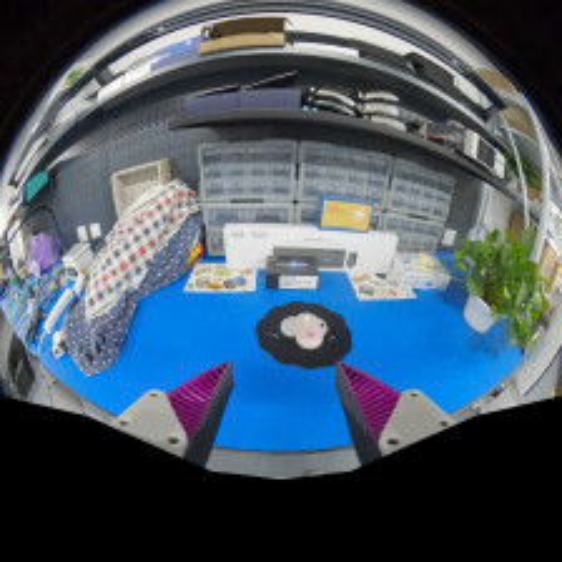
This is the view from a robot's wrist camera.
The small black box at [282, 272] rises 5.4 cm from the table.
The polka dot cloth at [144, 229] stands 25.3 cm high.
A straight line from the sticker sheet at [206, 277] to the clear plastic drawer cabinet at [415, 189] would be 73.3 cm long.
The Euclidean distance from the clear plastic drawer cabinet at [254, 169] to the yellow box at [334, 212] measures 26.0 cm.
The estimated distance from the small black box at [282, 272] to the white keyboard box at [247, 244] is 14.1 cm.
